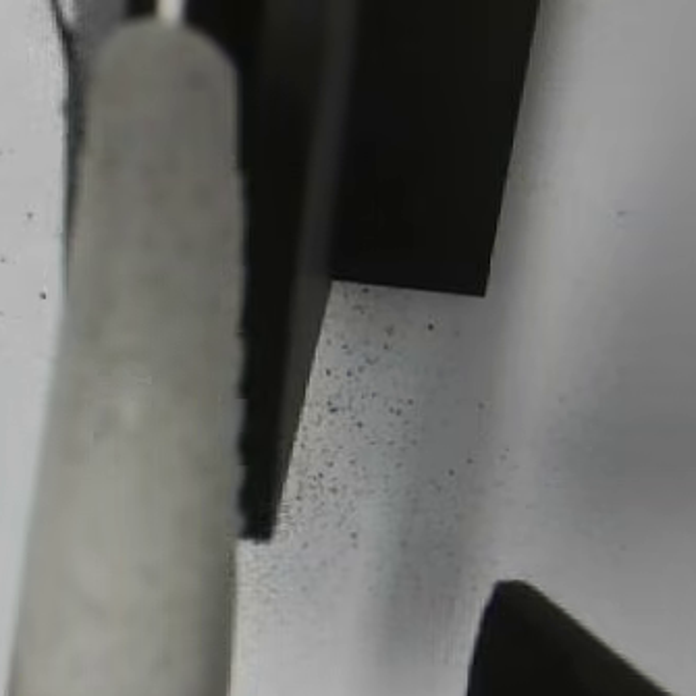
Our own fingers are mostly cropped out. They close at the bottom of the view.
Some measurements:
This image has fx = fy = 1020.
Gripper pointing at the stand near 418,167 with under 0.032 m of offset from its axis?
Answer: Nope.
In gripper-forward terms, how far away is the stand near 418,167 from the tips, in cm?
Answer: 9.4 cm.
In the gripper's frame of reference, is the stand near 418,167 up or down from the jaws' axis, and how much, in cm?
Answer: Up by 4.4 cm.
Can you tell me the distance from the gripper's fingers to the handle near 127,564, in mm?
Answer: 52 mm.
